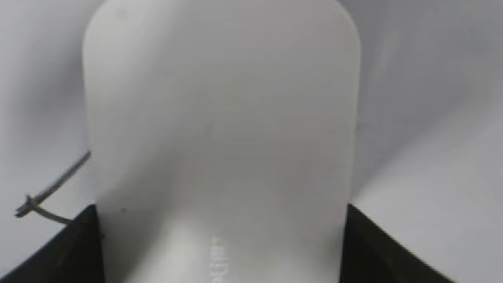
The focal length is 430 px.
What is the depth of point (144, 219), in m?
0.109
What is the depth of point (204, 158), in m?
0.104
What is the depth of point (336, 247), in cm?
10.8
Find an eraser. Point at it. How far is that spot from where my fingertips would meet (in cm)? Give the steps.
Where the fingertips would meet: pixel (218, 232), depth ≈ 12.1 cm
Eraser: pixel (221, 150), depth ≈ 10.4 cm
Ahead = object depth - fingertip depth = 10.4 - 12.1 = -1.7 cm
Right of the fingertips ≈ 0.1 cm
Down from the fingertips ≈ -2.3 cm
Total distance = sqrt(ahead^2 + right^2 + down^2) = sqrt((-1.7)^2 + 0.1^2 + (-2.3)^2) = 2.9 cm
